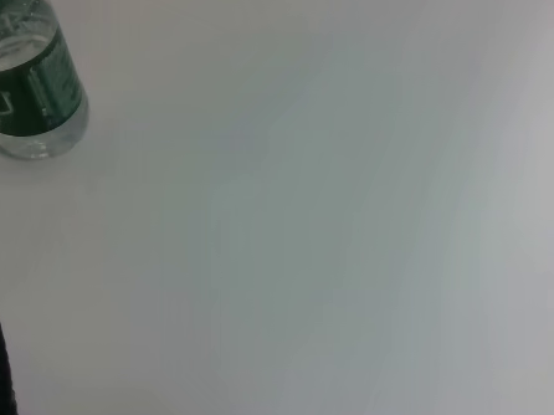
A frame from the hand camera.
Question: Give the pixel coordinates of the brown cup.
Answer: This photo doesn't show any brown cup.

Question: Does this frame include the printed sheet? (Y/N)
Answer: N

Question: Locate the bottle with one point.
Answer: (18, 66)

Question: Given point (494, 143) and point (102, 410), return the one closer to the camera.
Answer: point (102, 410)

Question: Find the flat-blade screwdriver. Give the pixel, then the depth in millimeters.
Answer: This image doesn't seem to have a flat-blade screwdriver in it.

